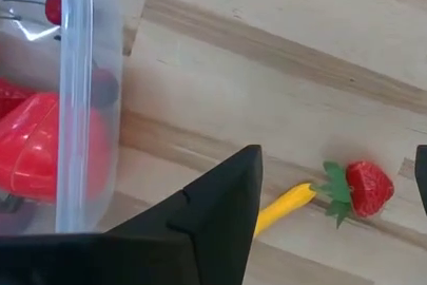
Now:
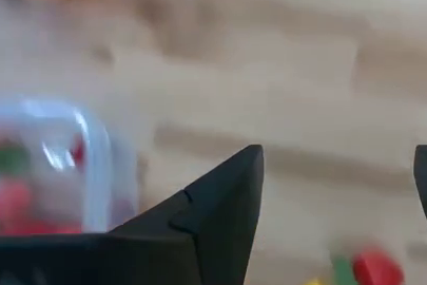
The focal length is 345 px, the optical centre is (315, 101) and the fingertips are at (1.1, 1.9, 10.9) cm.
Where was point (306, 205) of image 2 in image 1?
[305, 106]
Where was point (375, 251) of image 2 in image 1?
[370, 163]
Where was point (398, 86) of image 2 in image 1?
out of view
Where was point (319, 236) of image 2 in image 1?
[315, 142]
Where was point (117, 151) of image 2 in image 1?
[100, 12]
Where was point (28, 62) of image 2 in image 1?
out of view
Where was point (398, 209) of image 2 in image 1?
[399, 124]
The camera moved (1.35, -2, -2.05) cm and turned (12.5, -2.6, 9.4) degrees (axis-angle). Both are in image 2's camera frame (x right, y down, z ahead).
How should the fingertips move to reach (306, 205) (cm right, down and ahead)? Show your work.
Same point in image 1: (305, 106)
Lens distortion: small
Corrected for the turn = (305, 106) rotated by (-12.5, 2.6, -9.4) degrees = (328, 183)
Parallax in x = 328 − 306 = 22 px
Pixels from centre = 328 − 315 = 13 px
Depth = (focal length × move right − pixels from centre × move ahead) / parallax = (345 × 1.35 − 13 × (-2.05)) / 22 = (465.75 − (-26.65)) / 22 = 492.4 / 22 = 22.4 cm
Right of the camera = (x − centre x) × depth / focal length = (306 − 315) × 22.4 / 345 = -0.6 cm
Down from the camera = (y − centre y) × depth / focal length = (205 − 101) × 22.4 / 345 = 6.8 cm
From the fingertips = (right, down, depth) − fingertips = (-0.6, 6.8, 22.4) − (1.1, 1.9, 10.9) = (-1.7, 4.9, 11.5) cm
Between the fingers? no
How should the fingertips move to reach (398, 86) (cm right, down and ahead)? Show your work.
Same point in image 1: out of view, so can't triangulate
Estimated depth ≈ 23.4 cm
Right of the camera = (x − centre x) × depth / focal length = (398 − 315) × 23.4 / 345 = 5.6 cm
Down from the camera = (y − centre y) × depth / focal length = (86 − 101) × 23.4 / 345 = -1.0 cm
From the fingertips = (right, down, depth) − fingertips = (5.6, -1.0, 23.4) − (1.1, 1.9, 10.9) = (4.5, -2.9, 12.5) cm
Between the fingers? no
